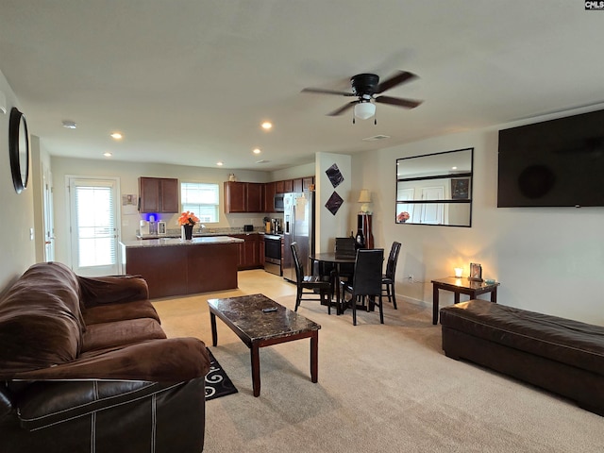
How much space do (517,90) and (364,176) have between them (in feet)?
10.6

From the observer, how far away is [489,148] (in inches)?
166

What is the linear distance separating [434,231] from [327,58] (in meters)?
3.35

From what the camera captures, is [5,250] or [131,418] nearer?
[131,418]

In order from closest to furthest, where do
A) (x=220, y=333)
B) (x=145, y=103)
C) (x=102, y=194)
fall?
(x=145, y=103)
(x=220, y=333)
(x=102, y=194)

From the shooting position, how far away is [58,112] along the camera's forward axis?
11.8ft

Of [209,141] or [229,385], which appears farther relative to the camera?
[209,141]

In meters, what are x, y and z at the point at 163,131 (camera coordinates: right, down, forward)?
(-1.81, -1.24, 4.41)

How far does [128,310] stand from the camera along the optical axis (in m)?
3.14

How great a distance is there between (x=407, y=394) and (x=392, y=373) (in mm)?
332

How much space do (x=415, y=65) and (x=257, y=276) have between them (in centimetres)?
574

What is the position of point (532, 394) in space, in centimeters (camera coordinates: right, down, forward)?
(176, 129, 257)

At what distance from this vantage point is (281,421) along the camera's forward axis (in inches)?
88.7

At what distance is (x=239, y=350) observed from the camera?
3381 mm

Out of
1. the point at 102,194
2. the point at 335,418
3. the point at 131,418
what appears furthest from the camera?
the point at 102,194

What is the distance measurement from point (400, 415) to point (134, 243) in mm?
4787

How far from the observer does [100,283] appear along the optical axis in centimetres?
338

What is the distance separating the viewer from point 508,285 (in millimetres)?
4055

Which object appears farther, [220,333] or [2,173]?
[220,333]

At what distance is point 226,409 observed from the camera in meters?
2.39

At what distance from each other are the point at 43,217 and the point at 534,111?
641cm

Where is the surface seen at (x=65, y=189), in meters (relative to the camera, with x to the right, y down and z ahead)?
(-4.67, -0.74, 6.64)

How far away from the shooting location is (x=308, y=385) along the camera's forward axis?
271cm
